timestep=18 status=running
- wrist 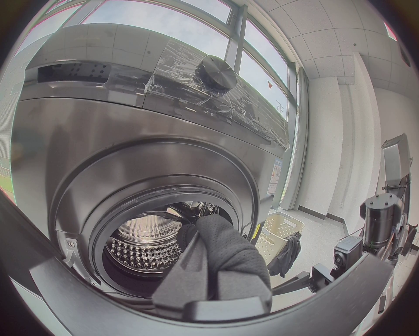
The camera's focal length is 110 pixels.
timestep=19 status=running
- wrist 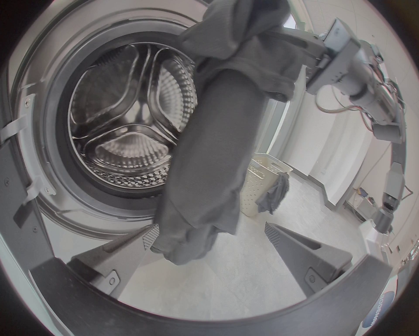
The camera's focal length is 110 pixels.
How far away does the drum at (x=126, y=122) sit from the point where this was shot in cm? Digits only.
30.2
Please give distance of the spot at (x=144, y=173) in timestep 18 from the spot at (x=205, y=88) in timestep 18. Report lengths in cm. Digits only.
13.8
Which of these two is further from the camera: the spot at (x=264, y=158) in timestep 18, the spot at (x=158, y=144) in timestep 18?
spot at (x=264, y=158) in timestep 18
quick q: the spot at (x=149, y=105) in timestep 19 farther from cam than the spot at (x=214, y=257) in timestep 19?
No
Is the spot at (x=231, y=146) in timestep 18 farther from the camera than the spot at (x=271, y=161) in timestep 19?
No
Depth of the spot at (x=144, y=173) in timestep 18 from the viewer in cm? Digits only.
13.4
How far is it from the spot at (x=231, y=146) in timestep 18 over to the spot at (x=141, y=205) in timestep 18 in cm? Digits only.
16.4
